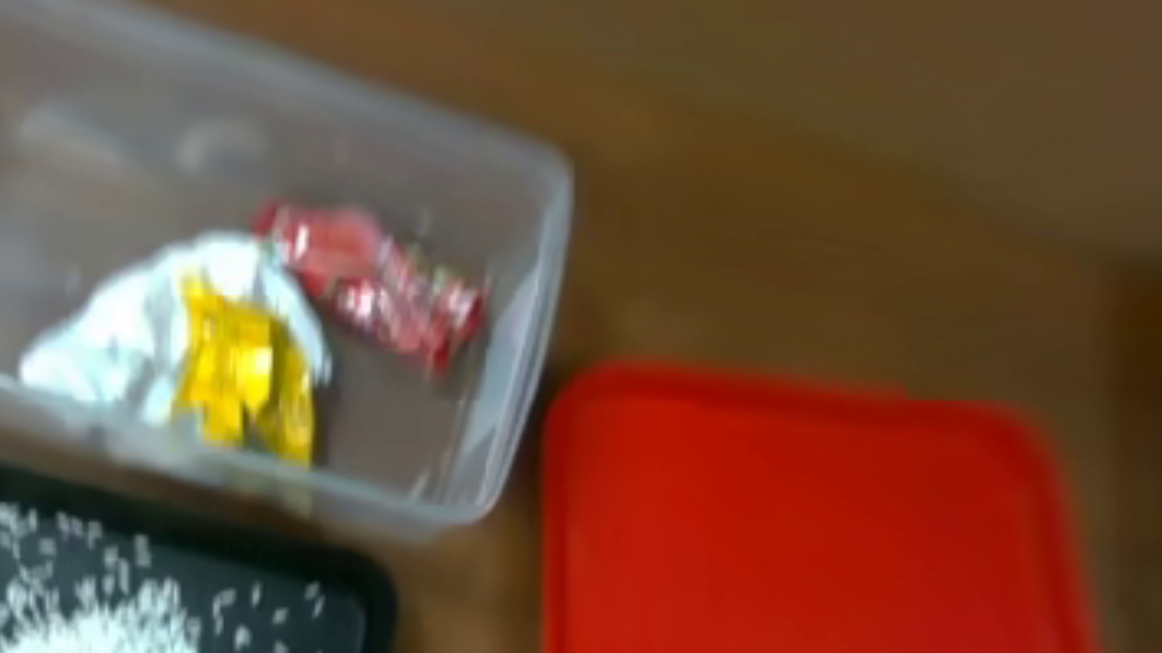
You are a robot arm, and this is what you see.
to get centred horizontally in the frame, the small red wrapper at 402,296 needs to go right.
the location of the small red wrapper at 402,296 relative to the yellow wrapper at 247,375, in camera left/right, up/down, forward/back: 64 millimetres to the right, 38 millimetres up and 54 millimetres forward
